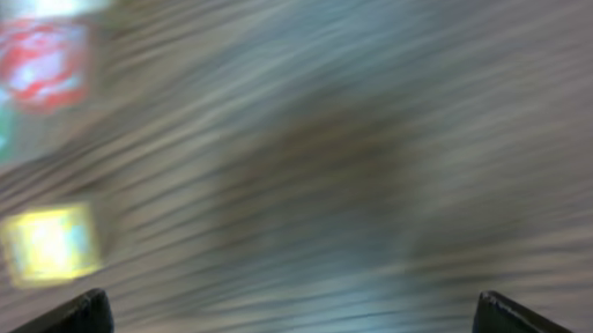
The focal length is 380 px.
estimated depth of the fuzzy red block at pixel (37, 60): 137 mm
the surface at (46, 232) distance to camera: 149 mm
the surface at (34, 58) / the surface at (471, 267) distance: 196 mm
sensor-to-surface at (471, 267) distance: 165 mm
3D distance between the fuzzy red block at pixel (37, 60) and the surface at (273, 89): 89 mm
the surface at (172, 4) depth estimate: 158 mm
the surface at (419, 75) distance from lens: 153 mm
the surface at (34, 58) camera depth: 137 mm
